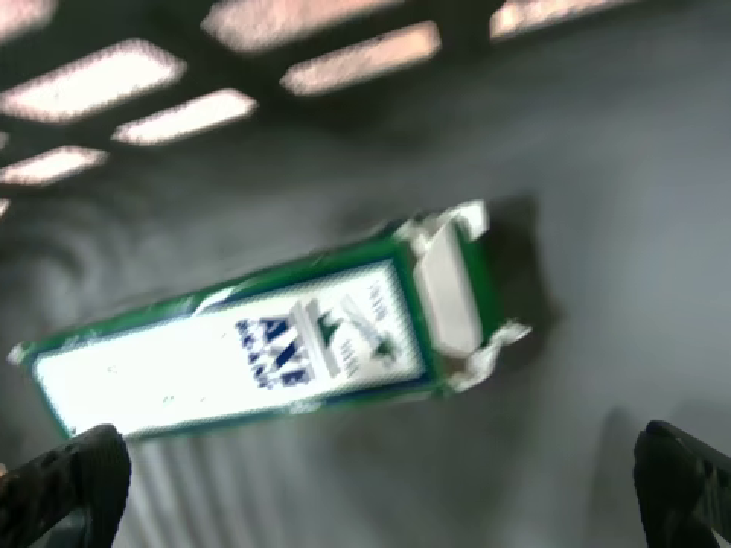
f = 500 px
Q: Range to the spot at (203,323)? I need it in centimeters. Tell me briefly.
A: Close to 13.5 cm.
Q: How far from the camera would you say the spot at (262,300) is? I need it in centimeters. Tell me briefly.
A: The camera is 12.9 cm from the spot at (262,300).
Q: distance camera the spot at (565,213)
I need it in centimeters. Tell me briefly.
A: Depth: 13.6 cm.
Q: How far is the spot at (559,390) from where the picture was taken? I need it in centimeters. Tell me briefly.
A: The depth is 14.6 cm.
Q: Between the spot at (378,108) and the spot at (262,300), how far is it? I need it in centimeters. Tell me briefly.
A: Somewhere around 6.4 cm.
Q: What distance separates the spot at (378,108) from the camera? I need it in centimeters. Tell me briefly.
A: 14.3 cm from the camera.
Q: What's the depth of the spot at (500,178) in this frame? I need it in centimeters. Tell me briefly.
A: The depth is 13.9 cm.
Q: Quick one: depth of the spot at (719,430)? I need it in centimeters. Tell me briefly.
A: Somewhere near 13.7 cm.
